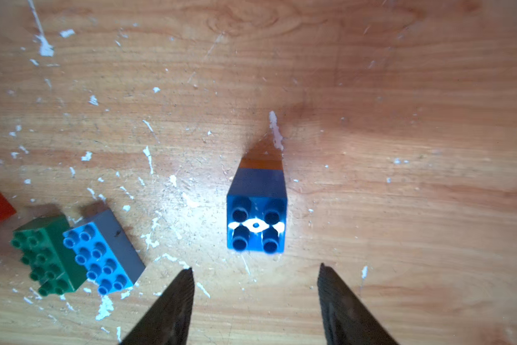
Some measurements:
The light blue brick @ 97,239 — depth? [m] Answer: About 0.17 metres.
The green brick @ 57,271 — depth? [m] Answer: About 0.18 metres.
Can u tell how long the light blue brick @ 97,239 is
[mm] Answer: About 64 millimetres.
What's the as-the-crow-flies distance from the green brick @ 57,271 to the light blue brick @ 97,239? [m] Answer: About 0.05 metres.
